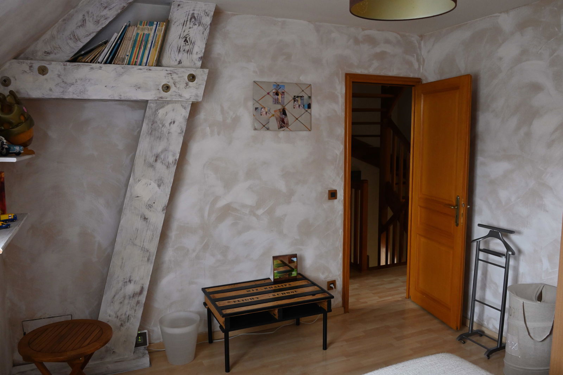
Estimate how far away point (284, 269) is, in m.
3.542
